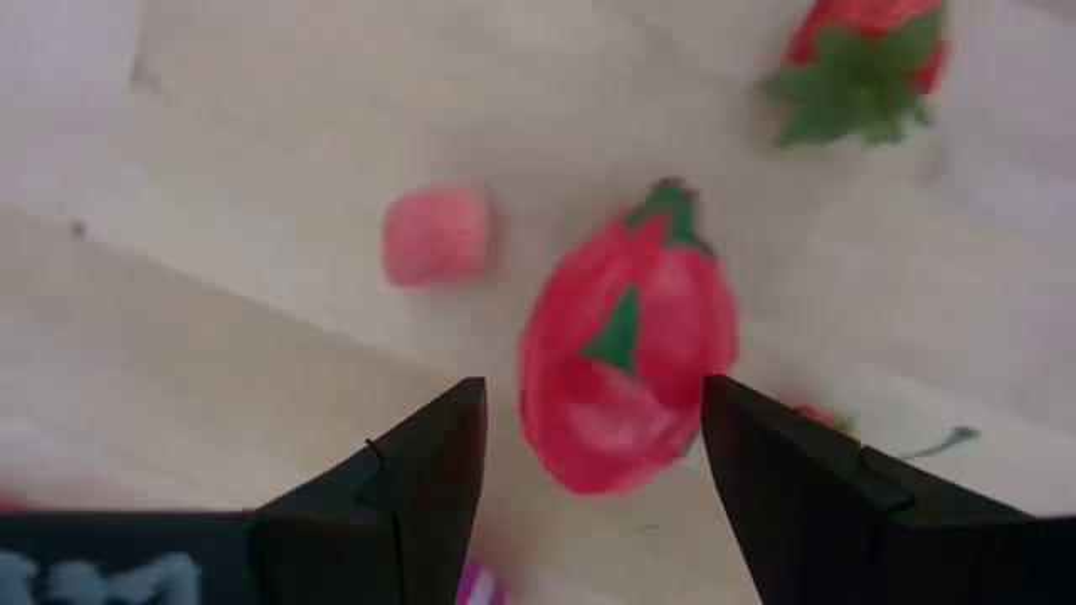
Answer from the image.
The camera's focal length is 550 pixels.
(1) If a tool must reach the strawberry at [858, 78] from the side facing the pink ball at [434, 236], is that left or right, from the camera's view?
Solution: left
(2) To get the pink ball at [434, 236] sliding away from the strawberry at [858, 78], which side of it do I hit, right or left, camera view?
Solution: right
